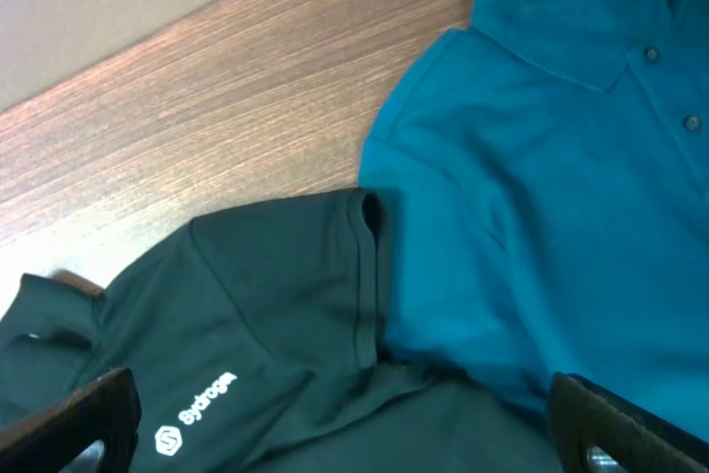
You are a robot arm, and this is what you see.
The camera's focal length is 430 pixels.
the blue shirt @ x=570, y=145 left-right relation to gripper:
Right
TCP approach offset of the blue shirt @ x=570, y=145:
25.4 centimeters
